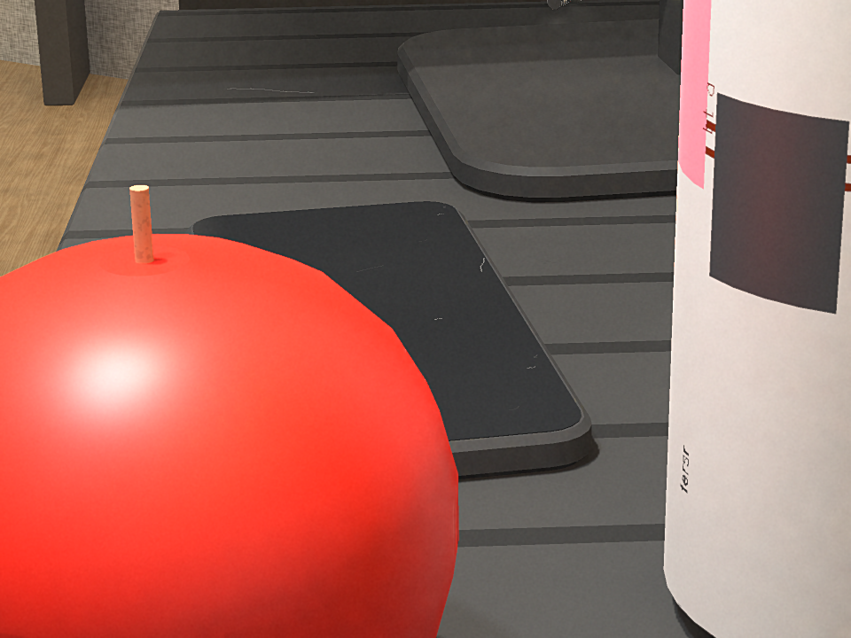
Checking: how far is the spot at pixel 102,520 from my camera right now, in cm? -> About 23.0 centimeters from the camera.
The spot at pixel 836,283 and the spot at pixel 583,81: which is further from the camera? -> That would be the spot at pixel 583,81.
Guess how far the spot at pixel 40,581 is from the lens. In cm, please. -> 23.1 centimeters or so.
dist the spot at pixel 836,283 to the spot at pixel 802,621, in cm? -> About 5.5 centimeters apart.
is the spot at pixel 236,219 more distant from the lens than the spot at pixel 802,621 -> Yes
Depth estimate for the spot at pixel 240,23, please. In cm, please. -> Depth: 72.8 centimeters.
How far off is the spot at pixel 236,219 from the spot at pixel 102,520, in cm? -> Just about 26.2 centimeters.
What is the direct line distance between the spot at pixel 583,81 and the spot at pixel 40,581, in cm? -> Close to 39.8 centimeters.
